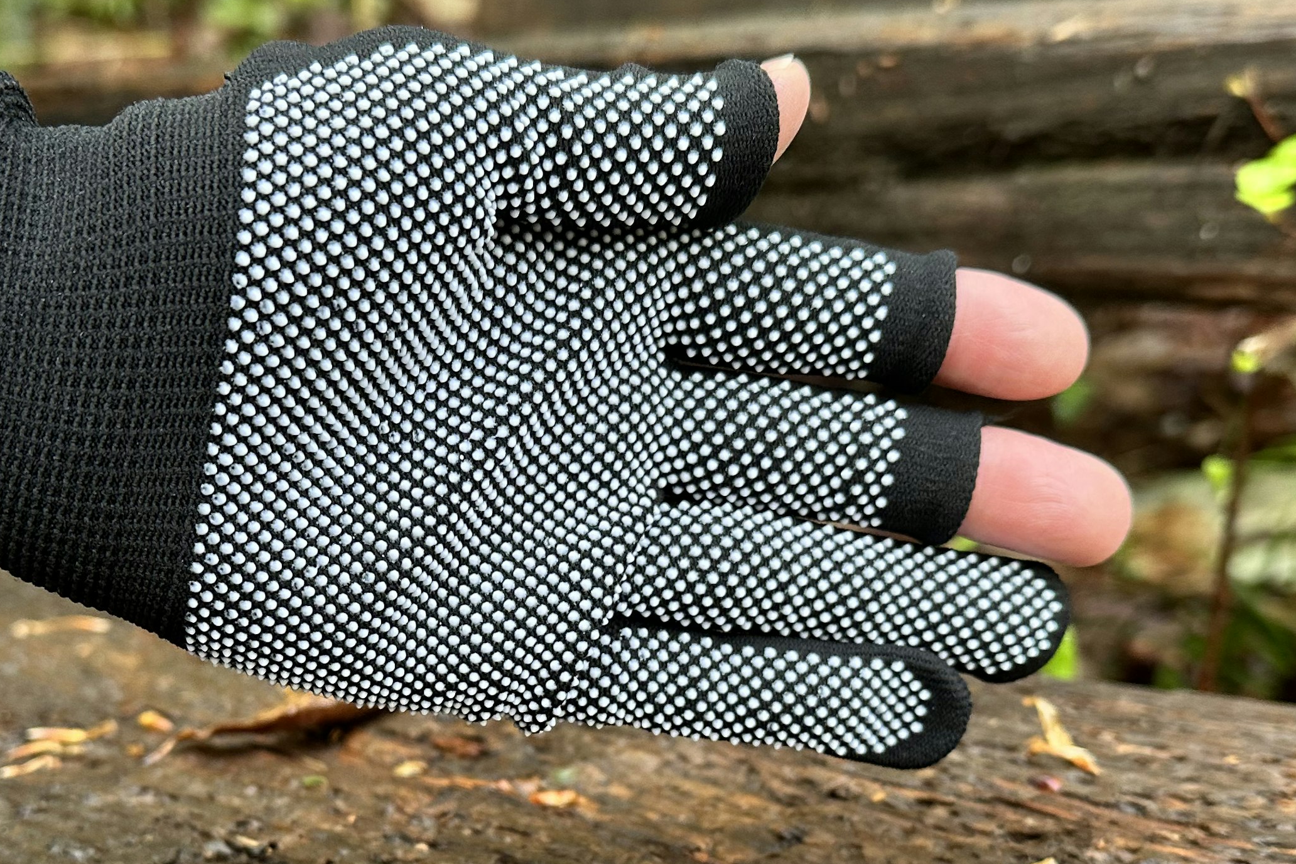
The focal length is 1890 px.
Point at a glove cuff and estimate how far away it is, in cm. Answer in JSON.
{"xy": [42, 342], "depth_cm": 31.2}
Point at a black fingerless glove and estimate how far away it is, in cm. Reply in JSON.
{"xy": [434, 398], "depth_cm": 32.4}
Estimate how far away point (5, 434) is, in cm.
31.3
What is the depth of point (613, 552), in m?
0.34
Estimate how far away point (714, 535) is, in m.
0.35
